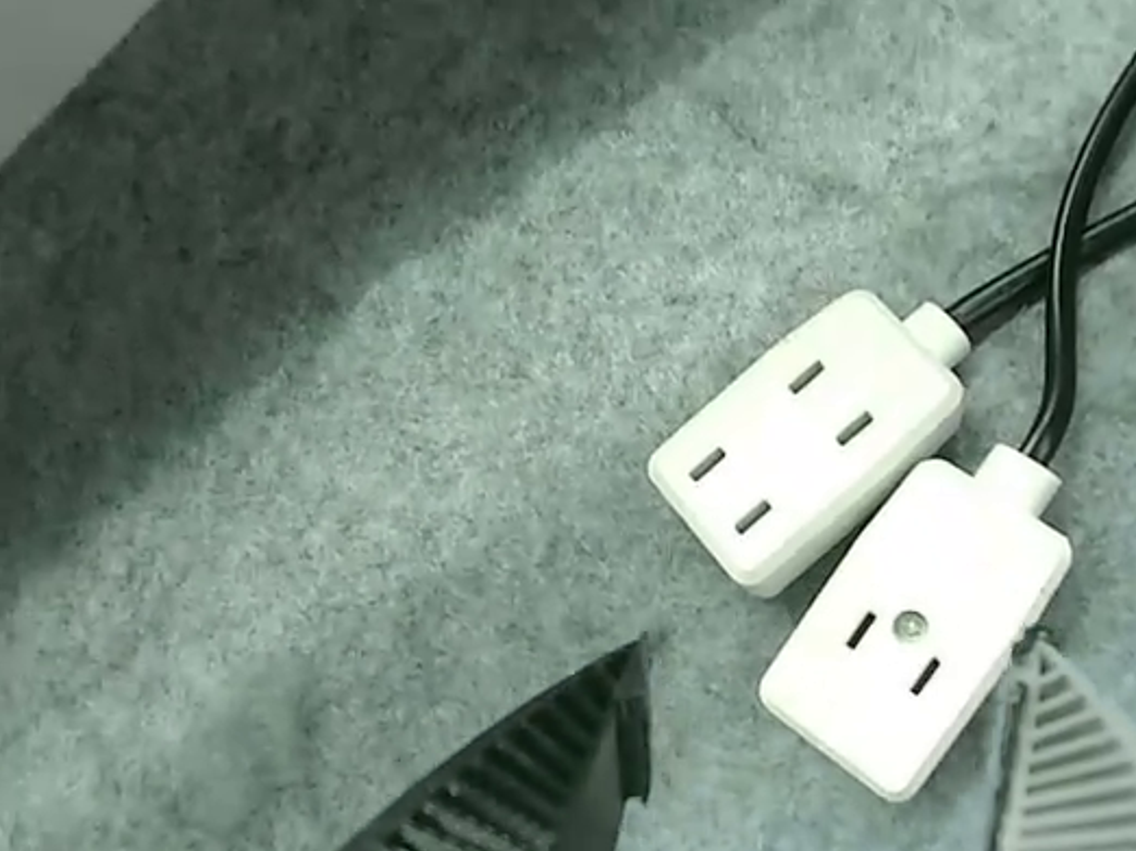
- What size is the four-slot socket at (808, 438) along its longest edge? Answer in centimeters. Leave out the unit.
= 5.7
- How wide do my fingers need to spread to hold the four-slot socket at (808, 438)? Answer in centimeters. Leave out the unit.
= 3.1
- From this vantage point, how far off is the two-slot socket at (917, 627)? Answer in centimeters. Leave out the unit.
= 15.6
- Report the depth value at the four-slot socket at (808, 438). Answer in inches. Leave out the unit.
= 6.3
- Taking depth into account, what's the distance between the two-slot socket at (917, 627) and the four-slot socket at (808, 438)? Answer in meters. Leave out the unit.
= 0.035
